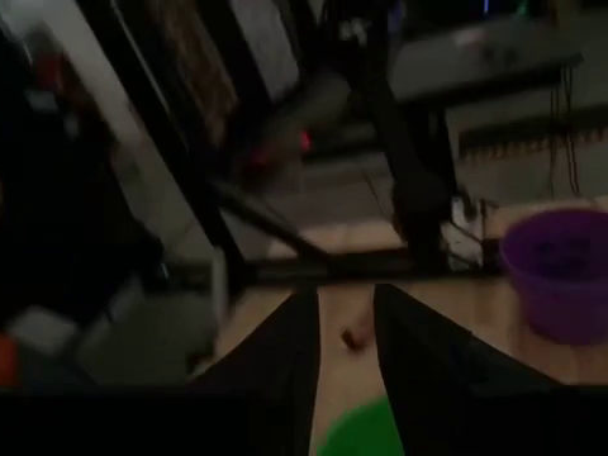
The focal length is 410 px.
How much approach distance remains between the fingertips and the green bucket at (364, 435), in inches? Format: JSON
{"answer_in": 7.4}
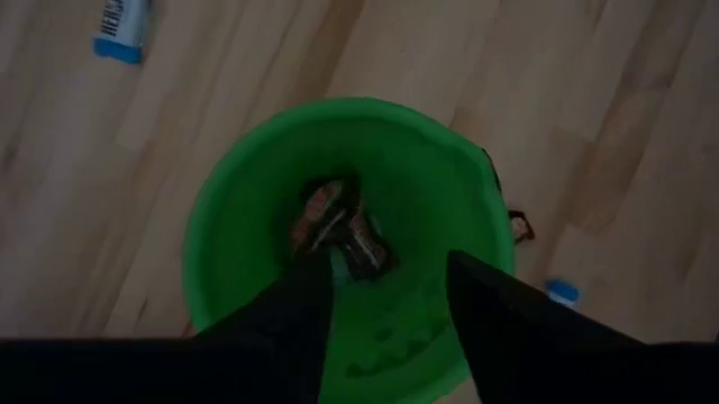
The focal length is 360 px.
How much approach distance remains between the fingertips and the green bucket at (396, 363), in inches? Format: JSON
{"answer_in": 2.9}
